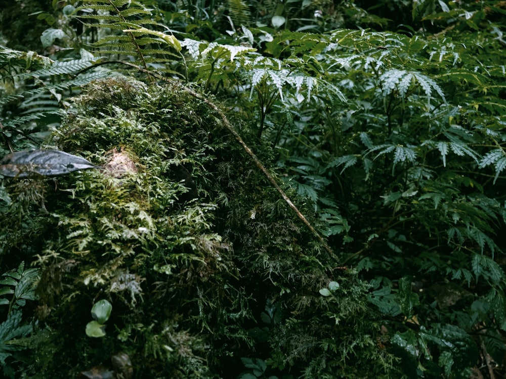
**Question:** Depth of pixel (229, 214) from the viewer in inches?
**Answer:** 21.4

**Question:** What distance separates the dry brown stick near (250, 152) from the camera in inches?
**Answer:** 23.4

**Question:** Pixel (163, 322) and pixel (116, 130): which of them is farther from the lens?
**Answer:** pixel (116, 130)

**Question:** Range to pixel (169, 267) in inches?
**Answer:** 16.0

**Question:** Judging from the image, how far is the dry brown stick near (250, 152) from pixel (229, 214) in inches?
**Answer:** 4.5

